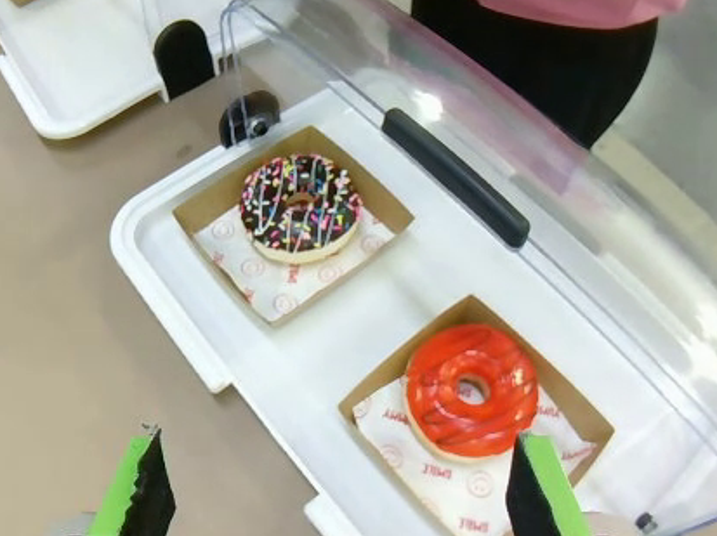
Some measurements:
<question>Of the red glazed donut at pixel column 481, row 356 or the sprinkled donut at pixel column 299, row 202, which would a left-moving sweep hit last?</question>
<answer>the sprinkled donut</answer>
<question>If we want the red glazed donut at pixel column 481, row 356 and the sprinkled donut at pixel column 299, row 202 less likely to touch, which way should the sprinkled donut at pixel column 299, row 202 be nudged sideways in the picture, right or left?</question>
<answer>left</answer>
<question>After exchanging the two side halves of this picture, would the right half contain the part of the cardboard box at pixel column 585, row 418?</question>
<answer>no</answer>
